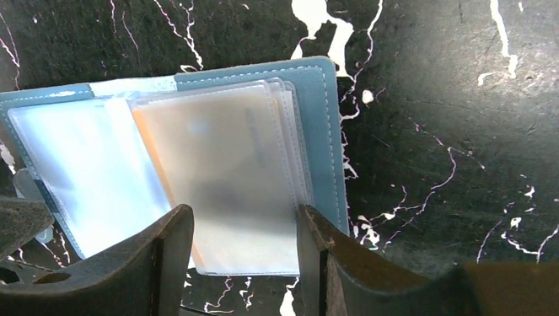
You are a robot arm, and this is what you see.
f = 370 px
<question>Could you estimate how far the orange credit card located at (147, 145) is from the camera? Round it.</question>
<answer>6 inches</answer>
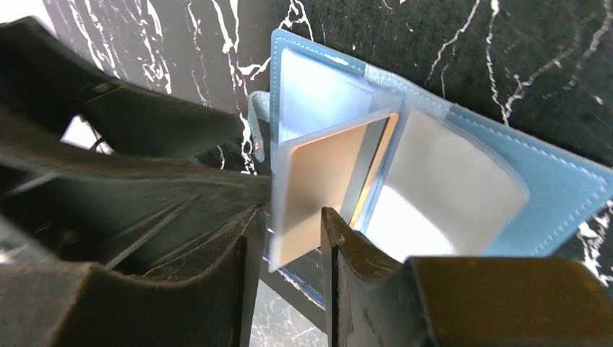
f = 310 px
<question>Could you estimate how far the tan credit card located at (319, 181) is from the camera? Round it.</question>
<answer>5 inches</answer>
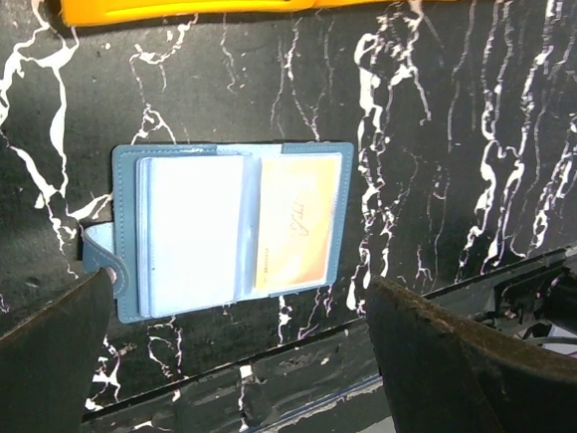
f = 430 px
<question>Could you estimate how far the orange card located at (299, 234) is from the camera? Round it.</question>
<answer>11 inches</answer>
